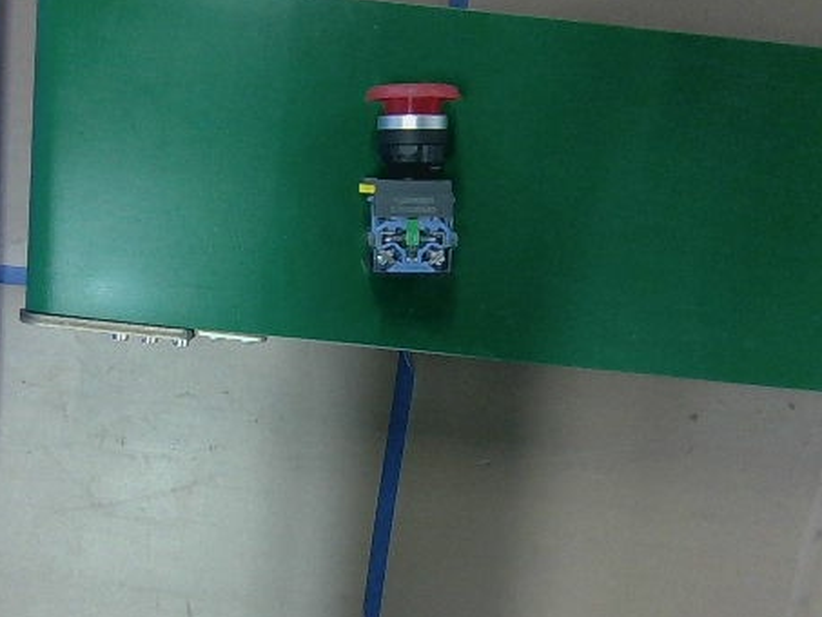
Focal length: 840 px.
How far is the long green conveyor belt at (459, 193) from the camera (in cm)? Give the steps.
Physical size ≈ 14.8 cm
Opposite edges: (444, 351), (477, 13)
Size in the image = sqrt((477 - 444)^2 + (351 - 13)^2) = 340 px
Distance = focal length * physical size / size in the image = 840 * 14.8 / 340 = 36.6 cm
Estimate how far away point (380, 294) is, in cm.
38.4
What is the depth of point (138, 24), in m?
0.365
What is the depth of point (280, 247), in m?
0.381
